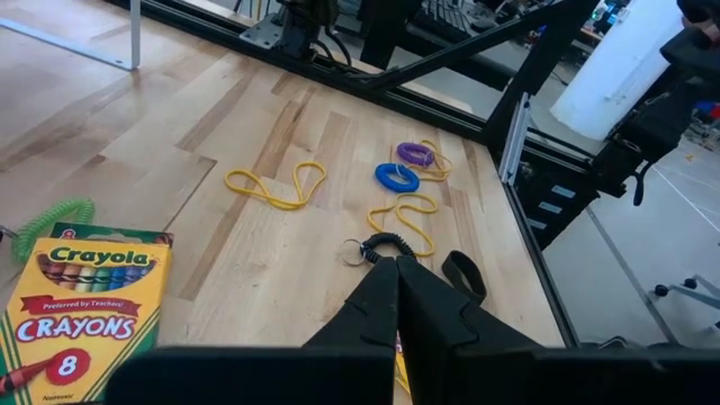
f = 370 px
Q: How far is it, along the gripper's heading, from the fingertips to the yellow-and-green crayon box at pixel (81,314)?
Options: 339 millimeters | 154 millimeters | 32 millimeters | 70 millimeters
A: 70 millimeters
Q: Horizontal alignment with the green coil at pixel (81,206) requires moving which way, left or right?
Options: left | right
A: left
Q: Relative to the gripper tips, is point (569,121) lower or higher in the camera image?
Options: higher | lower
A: higher
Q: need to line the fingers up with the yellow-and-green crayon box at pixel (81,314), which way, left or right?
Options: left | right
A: left
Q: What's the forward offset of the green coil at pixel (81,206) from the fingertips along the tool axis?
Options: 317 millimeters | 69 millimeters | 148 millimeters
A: 148 millimeters
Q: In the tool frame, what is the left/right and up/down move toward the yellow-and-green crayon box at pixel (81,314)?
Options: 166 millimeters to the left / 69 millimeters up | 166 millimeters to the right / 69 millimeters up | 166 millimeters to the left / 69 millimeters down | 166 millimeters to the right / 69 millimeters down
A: 166 millimeters to the left / 69 millimeters down
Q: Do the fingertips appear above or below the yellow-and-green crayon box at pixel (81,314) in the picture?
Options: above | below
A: above
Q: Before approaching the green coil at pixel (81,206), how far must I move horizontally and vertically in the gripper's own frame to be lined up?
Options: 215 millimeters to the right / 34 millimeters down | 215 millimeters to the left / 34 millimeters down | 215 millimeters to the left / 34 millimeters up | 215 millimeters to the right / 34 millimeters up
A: 215 millimeters to the left / 34 millimeters down
